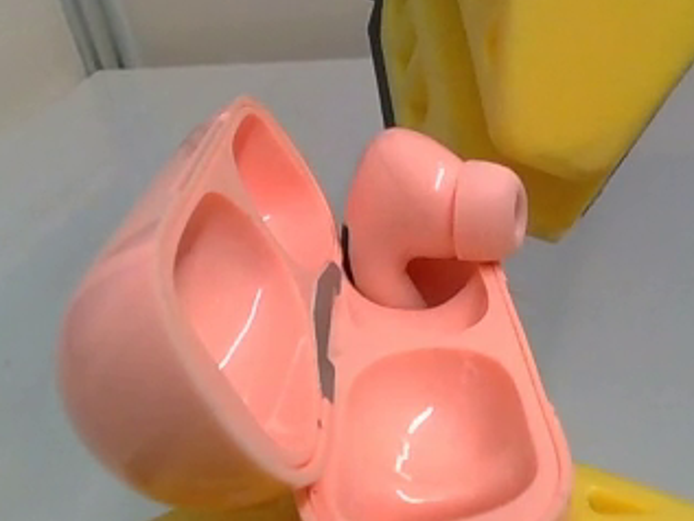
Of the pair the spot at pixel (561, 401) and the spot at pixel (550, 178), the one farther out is the spot at pixel (561, 401).
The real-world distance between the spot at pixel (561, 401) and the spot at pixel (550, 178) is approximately 0.232 m.
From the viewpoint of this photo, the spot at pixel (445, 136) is 0.122 m away.
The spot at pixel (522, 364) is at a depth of 0.077 m.
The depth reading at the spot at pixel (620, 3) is 0.096 m.
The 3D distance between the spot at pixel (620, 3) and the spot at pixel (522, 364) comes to 0.046 m.
